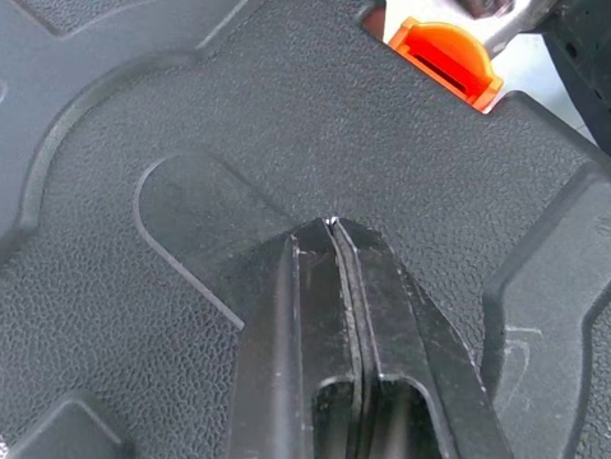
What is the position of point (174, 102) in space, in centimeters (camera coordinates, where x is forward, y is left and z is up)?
(11.3, 3.0, 2.9)

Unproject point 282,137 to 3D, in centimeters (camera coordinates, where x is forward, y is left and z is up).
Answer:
(11.2, 0.5, 2.1)

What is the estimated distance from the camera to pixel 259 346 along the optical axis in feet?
0.23

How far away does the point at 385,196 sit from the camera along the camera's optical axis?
109mm

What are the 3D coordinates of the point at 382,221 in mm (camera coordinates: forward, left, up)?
(107, -16, 2)

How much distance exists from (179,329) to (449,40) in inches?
3.50

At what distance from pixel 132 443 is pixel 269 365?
0.156ft

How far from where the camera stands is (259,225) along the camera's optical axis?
10.6 cm

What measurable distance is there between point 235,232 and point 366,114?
4.0 cm

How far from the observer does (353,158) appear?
4.36 inches

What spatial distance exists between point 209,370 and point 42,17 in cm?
9.4

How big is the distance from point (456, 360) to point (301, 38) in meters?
0.08

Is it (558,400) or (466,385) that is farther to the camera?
(558,400)

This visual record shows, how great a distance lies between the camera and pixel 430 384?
0.201 feet

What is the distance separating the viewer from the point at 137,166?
10.9 centimetres

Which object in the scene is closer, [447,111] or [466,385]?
[466,385]

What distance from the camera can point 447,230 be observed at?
0.11 meters

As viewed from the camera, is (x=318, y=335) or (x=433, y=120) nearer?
(x=318, y=335)

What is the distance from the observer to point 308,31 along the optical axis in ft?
0.39

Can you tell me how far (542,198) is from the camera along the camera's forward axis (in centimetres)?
10.8

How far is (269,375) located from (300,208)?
5.1 centimetres
